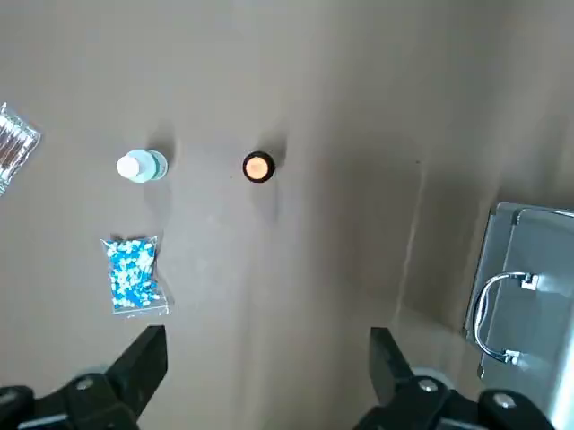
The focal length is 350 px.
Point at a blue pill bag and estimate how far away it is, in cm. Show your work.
Position in the image: (138, 295)
Edges: (130, 239), (141, 313)
Apparent size = sqrt((141 - 130)**2 + (313 - 239)**2) = 75 px
Real size ~ 12.9 cm
Depth = focal length * real size / apparent size = 350 * 12.9 / 75 = 60.2 cm
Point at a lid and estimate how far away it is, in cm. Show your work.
Position in the image: (128, 166)
Edges: (117, 166), (139, 166)
Apparent size = 139 - 117 = 22 px
Real size ~ 2.8 cm
Depth = focal length * real size / apparent size = 350 * 2.8 / 22 = 44.5 cm
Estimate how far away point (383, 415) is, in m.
0.078
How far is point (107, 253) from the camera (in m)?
0.560
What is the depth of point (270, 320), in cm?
60.0
